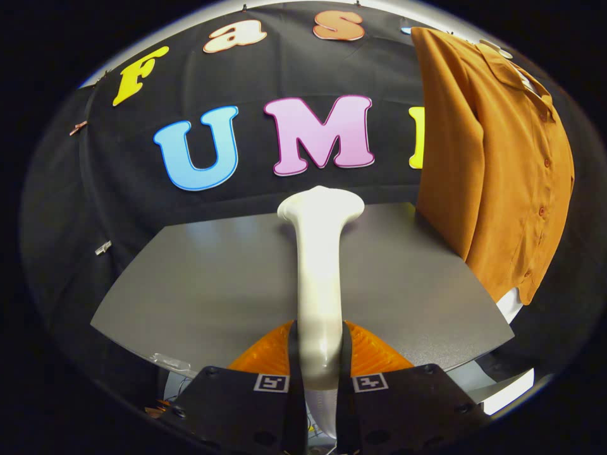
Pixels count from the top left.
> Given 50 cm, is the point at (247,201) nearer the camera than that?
nope
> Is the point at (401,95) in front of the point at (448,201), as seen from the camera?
nope
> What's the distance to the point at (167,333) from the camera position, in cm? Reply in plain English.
Approximately 15.7 cm.
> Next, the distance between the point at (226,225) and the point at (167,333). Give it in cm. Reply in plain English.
Around 24.7 cm.
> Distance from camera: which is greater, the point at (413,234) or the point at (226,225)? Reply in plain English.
It's the point at (226,225).
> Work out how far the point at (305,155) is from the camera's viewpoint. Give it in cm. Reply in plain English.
Depth: 65.8 cm.
